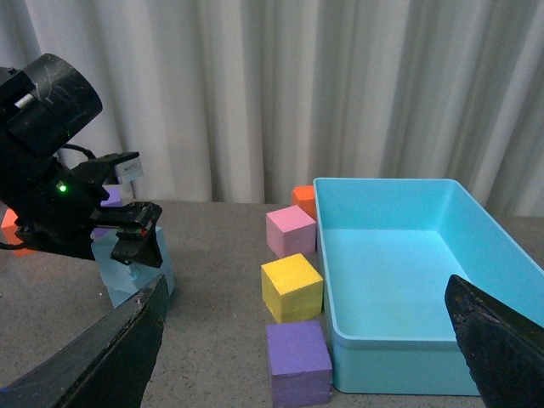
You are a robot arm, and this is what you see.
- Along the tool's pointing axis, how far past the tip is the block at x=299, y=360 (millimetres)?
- roughly 129 mm
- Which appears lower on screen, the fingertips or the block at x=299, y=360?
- the block at x=299, y=360
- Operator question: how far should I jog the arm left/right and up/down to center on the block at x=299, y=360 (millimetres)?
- 17 mm to the right, 216 mm down
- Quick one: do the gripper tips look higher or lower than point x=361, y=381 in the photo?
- higher
